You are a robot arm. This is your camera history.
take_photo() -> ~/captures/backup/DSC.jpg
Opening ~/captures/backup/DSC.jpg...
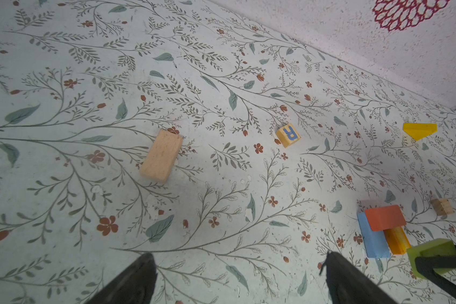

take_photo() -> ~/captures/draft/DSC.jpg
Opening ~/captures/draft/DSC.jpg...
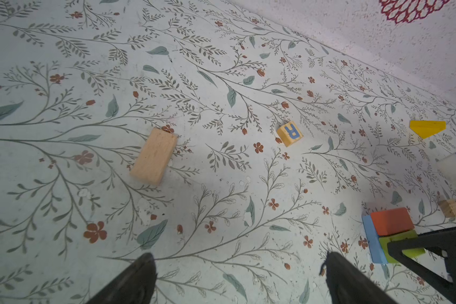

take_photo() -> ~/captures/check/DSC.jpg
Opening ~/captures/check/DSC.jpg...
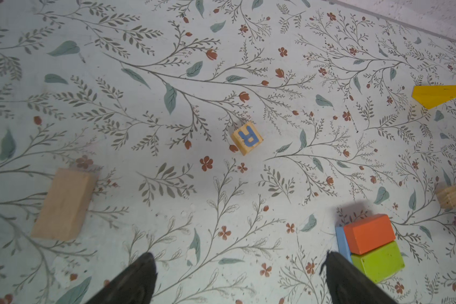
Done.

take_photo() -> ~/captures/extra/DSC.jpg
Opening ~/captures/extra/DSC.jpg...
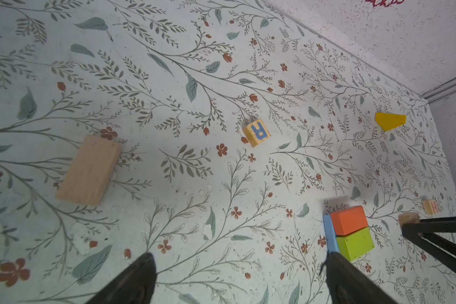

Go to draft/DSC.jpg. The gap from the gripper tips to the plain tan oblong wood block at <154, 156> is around 15.8 cm.
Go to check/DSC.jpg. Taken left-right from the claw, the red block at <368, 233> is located 15.5 cm right.
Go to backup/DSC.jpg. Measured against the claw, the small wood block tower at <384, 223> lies right.
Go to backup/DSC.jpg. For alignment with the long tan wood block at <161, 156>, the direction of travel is left.
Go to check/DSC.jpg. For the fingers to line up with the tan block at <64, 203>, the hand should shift 16.5 cm left.
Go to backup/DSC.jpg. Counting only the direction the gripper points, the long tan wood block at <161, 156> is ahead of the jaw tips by 13.6 cm.
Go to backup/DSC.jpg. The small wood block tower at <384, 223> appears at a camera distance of 26.3 cm.
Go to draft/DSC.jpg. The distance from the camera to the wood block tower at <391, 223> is 25.3 cm.
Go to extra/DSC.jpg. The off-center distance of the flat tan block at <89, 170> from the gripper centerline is 14.1 cm left.
